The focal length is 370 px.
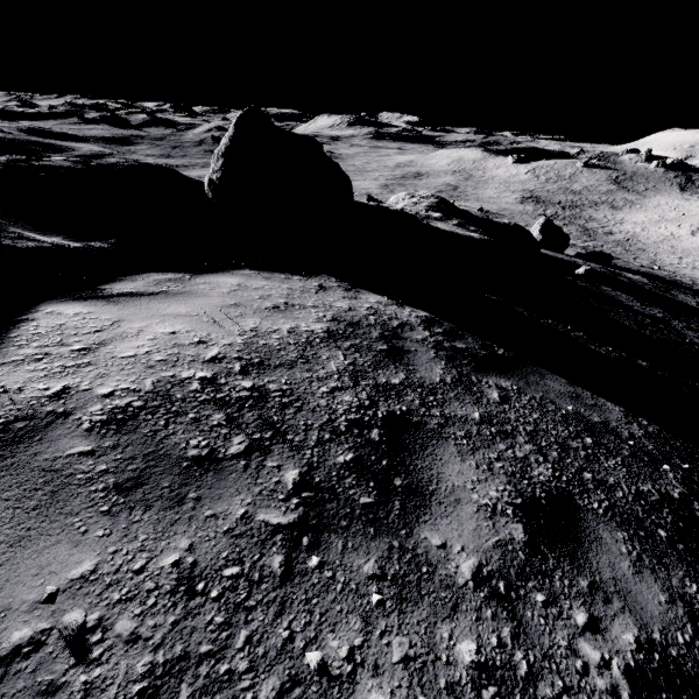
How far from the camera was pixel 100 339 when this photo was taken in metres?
2.79

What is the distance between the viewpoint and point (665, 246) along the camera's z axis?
178 ft

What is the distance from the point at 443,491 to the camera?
2229 millimetres

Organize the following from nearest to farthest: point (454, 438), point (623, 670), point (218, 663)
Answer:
point (218, 663), point (623, 670), point (454, 438)

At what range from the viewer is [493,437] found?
292 cm

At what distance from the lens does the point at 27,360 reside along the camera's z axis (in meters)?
2.39

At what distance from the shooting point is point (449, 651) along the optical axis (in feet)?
4.76

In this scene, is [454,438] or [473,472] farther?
[454,438]

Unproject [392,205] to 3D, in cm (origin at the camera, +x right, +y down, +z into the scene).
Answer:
(276, -935, 2399)

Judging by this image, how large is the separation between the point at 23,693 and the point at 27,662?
0.08 metres

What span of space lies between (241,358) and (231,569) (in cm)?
168

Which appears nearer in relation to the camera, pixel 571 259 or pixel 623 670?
pixel 623 670

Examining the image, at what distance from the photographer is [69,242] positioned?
4.75 m

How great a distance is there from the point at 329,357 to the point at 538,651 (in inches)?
93.2

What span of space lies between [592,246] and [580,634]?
6008cm

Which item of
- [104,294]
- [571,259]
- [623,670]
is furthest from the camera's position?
[571,259]

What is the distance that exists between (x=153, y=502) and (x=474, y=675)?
1.45 metres

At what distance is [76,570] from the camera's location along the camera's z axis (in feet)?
4.43

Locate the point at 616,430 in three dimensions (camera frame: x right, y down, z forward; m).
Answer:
(2.70, 0.82, 3.74)

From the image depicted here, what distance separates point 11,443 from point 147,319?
1678 millimetres

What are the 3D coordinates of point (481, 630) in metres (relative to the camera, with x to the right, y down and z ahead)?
(0.55, 1.16, 1.55)

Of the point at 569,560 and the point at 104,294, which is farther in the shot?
the point at 104,294

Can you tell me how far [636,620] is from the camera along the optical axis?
1.81m
